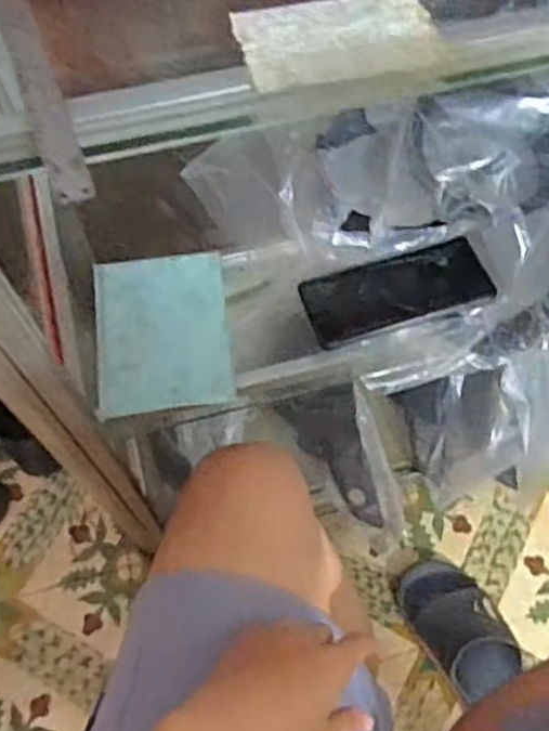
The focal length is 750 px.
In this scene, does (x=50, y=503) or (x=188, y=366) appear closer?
(x=188, y=366)

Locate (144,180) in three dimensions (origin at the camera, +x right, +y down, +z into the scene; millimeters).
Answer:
(-187, -269, 1079)

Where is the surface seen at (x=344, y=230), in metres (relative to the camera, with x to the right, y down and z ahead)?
(0.065, -0.126, 0.688)

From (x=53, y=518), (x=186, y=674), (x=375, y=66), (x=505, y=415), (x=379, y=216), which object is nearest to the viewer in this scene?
(x=375, y=66)

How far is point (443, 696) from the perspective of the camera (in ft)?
3.204

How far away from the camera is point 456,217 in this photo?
2.147ft

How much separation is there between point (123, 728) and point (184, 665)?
0.053 metres

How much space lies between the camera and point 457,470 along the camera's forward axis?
992mm

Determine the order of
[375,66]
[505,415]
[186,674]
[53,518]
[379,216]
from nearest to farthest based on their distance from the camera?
[375,66] → [186,674] → [379,216] → [505,415] → [53,518]

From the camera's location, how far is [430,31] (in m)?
0.337

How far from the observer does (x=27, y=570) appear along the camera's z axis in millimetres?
1027

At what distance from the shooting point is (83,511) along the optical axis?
41.21 inches

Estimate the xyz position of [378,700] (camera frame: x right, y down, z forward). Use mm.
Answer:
(78, 250, 577)

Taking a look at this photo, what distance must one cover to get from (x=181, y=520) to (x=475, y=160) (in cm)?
41.9

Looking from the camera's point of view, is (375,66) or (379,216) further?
(379,216)

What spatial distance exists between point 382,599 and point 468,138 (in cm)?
61.6

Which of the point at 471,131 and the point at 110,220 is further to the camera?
the point at 110,220

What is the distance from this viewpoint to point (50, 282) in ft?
2.302

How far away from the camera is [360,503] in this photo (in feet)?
3.267

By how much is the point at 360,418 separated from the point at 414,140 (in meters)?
0.405

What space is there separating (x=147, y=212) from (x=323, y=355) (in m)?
0.532

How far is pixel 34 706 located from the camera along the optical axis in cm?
96.7

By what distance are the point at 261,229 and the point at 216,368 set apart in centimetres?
15.6
